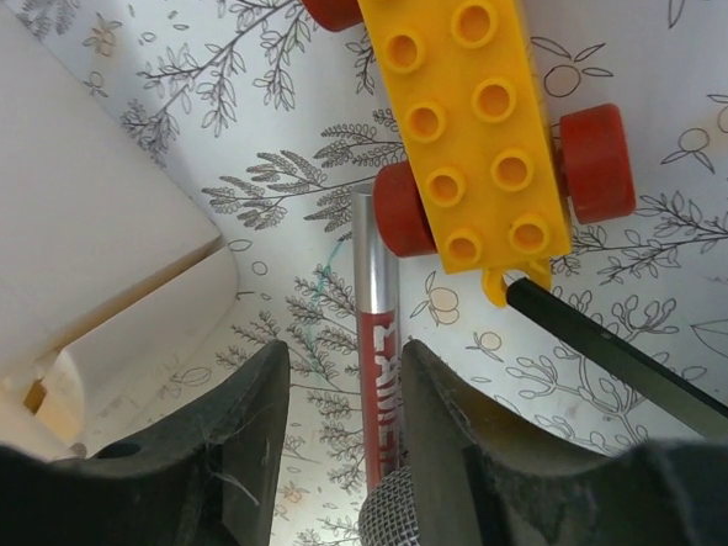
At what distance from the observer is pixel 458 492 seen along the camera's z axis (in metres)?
0.07

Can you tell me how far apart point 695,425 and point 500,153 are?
3.02 inches

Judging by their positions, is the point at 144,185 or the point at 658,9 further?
the point at 144,185

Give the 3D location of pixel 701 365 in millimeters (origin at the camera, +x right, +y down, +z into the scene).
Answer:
(96, 26, 153)

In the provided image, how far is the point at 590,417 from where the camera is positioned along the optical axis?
173 millimetres

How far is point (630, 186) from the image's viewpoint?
118 mm

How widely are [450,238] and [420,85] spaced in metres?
0.04

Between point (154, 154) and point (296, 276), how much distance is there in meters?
0.07

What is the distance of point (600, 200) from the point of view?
12.0 cm

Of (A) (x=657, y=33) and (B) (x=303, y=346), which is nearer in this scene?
(A) (x=657, y=33)

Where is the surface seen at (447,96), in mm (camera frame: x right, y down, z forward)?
(18, -39, 119)

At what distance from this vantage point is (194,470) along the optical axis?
60 millimetres

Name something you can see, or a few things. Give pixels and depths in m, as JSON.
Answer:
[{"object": "black stick", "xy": [622, 361], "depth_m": 0.128}, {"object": "thin red-and-silver tube", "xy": [378, 335], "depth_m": 0.175}]

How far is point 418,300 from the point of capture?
0.586ft

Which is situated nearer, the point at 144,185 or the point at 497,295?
the point at 497,295

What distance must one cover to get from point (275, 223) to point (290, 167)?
2.2 centimetres

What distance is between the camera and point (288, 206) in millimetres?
182

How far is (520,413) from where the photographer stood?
18.2 centimetres
